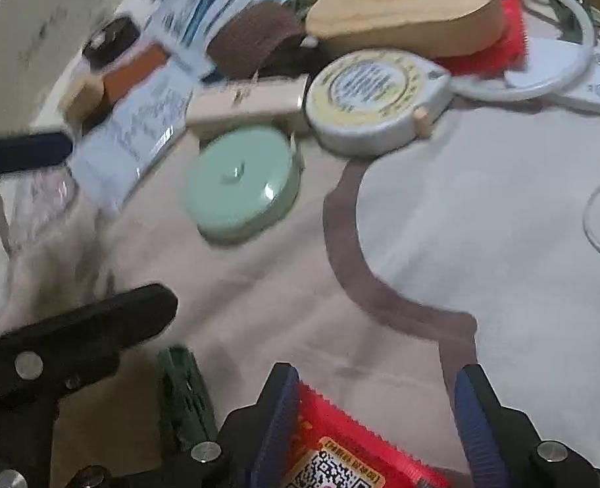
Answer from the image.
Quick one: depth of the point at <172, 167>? approximately 18.9 cm
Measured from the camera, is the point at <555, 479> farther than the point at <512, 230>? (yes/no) no
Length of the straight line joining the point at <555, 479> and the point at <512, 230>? approximately 8.6 cm
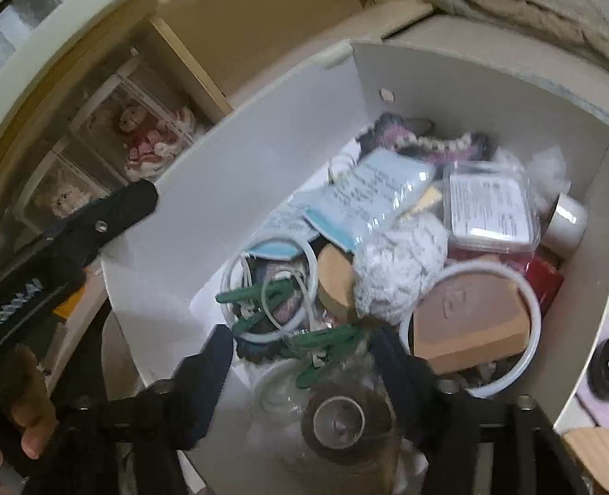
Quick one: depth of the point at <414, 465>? approximately 11.4 cm
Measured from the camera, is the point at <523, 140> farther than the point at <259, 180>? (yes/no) no
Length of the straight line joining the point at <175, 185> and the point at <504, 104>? approximately 25.0 cm
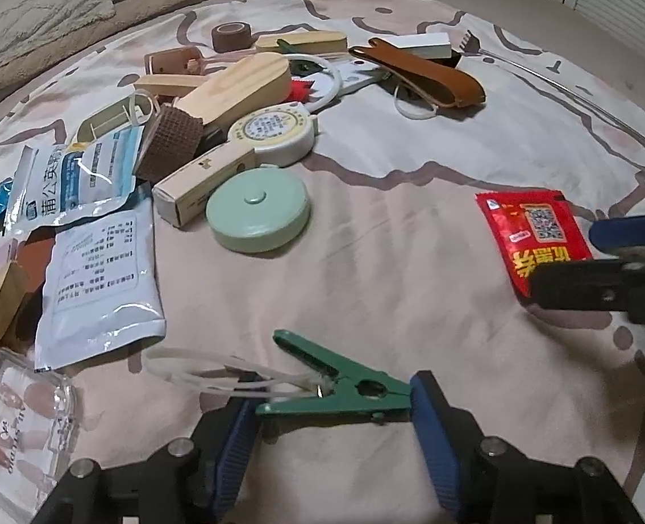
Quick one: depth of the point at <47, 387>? approximately 10.6 cm
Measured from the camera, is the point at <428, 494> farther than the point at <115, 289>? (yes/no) no
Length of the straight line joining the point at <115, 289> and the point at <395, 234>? approximately 13.0 cm
